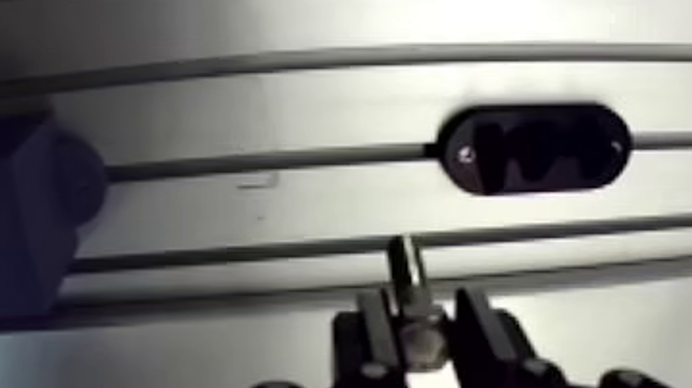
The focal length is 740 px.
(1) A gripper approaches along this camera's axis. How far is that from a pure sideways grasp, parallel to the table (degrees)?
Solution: 68
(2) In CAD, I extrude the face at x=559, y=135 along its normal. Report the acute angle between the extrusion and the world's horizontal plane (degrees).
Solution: 30
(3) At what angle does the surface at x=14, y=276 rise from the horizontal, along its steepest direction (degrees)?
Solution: 1
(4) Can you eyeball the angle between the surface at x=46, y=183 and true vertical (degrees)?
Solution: 3
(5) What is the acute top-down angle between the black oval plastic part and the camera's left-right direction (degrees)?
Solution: 1
